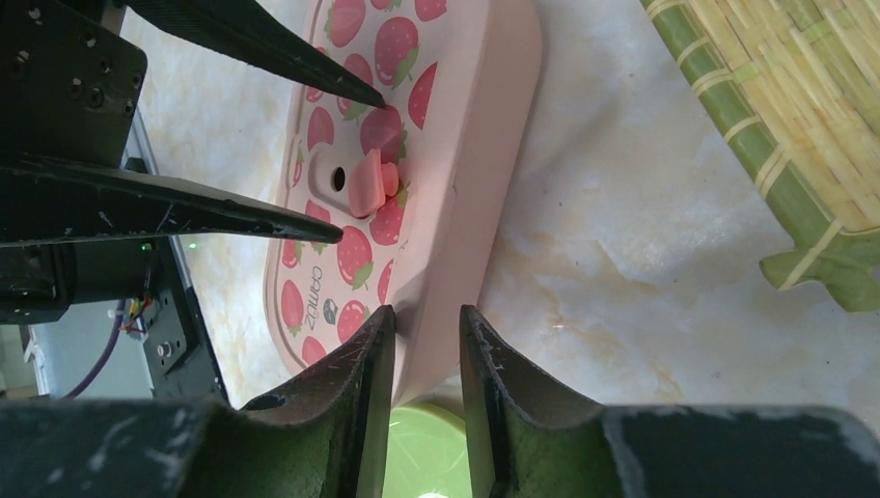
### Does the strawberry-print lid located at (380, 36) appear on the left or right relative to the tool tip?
left

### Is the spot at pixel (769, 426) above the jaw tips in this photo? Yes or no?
No

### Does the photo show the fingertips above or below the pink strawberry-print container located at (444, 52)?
Below

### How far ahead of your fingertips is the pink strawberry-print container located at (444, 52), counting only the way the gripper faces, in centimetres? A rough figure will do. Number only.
5

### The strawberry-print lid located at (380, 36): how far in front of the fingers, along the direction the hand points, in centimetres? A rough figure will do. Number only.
8

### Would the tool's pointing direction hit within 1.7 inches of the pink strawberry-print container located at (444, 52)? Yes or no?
No

